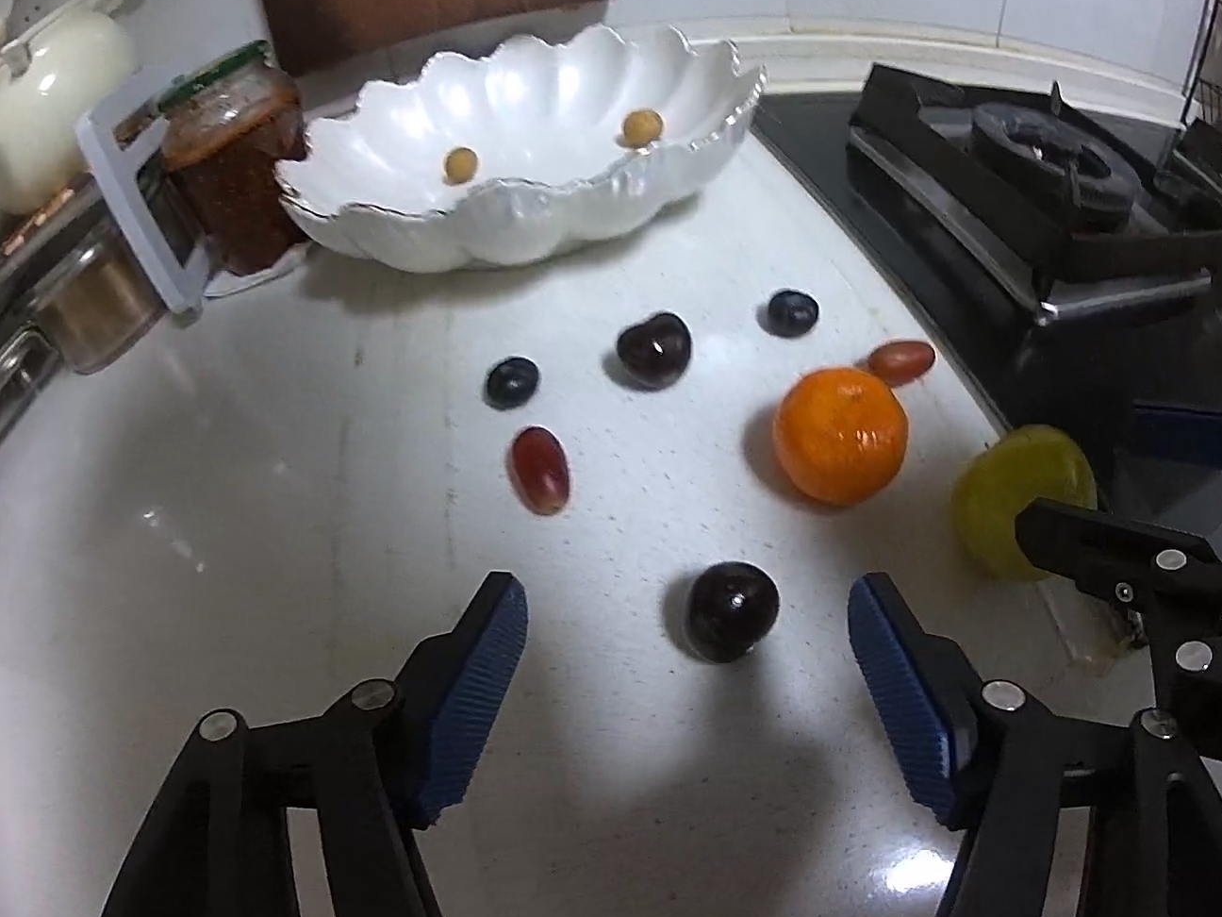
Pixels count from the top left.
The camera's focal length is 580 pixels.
A robot ignoring depth compares the image sizes of the jar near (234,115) and the dark plum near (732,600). Would it overestimate or underestimate the true size of the dark plum relative to the jar?
A. overestimate
B. underestimate
A.
Suppose someone stood far beyond both objects, looking straight back toward the camera. Which would be nearer to them, the dark plum or the jar?
A. the dark plum
B. the jar
B.
Reading the image from right to left, which do you come to first, the dark plum or the green lid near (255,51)?
A. the green lid
B. the dark plum
B.
On the horizontal interval spanning the centers of the dark plum and the green lid, which end, left or right, is the dark plum at?
A. left
B. right
B.
To find the jar in the image after spotting the orange near (836,430), should I look right or left?
A. right
B. left
B.
Hooking the jar and towing it leftward across the picture would take it which way, away from the centre or toward the centre?
A. away from the centre
B. toward the centre
A.
